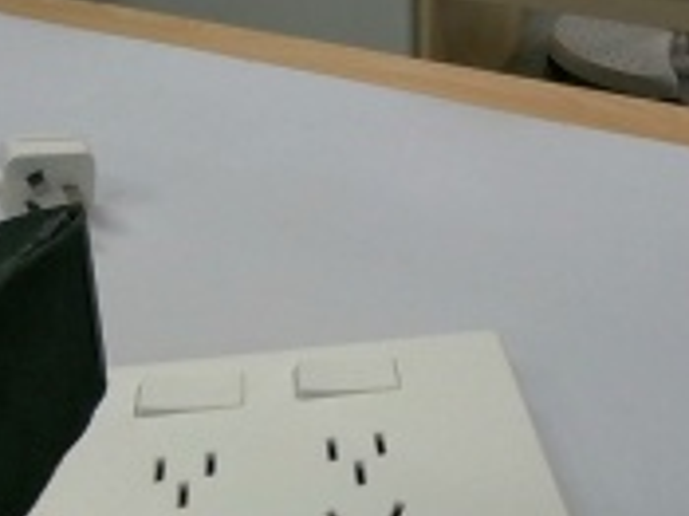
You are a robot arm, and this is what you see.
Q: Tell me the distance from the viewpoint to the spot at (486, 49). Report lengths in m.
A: About 1.876 m from the camera.
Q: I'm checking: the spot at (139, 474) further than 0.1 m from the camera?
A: Yep
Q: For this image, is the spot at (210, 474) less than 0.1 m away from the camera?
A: Nope
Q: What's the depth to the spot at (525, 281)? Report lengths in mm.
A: Depth: 325 mm.
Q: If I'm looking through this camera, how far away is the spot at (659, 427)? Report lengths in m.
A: I'd estimate 0.260 m.
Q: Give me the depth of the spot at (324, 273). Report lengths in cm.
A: 33.4 cm, roughly.
